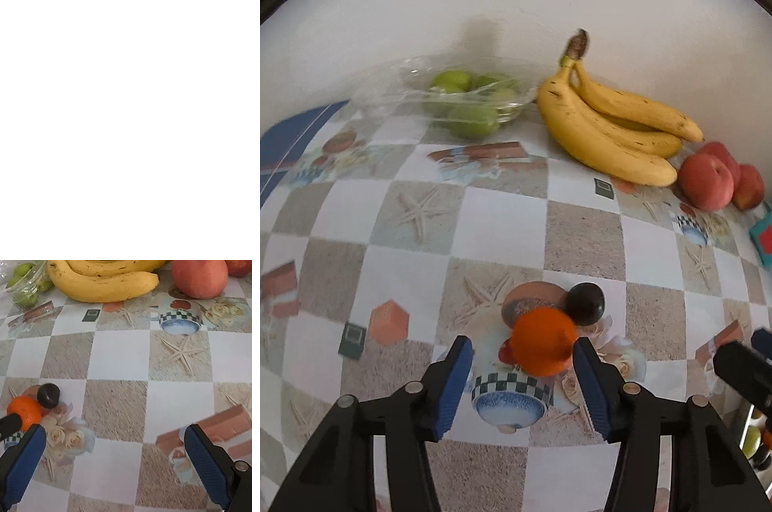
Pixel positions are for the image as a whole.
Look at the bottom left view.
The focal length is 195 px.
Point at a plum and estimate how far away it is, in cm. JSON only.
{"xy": [49, 395], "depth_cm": 19.6}
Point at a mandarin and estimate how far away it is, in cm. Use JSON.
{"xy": [24, 407], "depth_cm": 19.0}
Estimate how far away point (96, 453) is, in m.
0.179
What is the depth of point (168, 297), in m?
0.237
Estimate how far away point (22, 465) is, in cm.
7.7
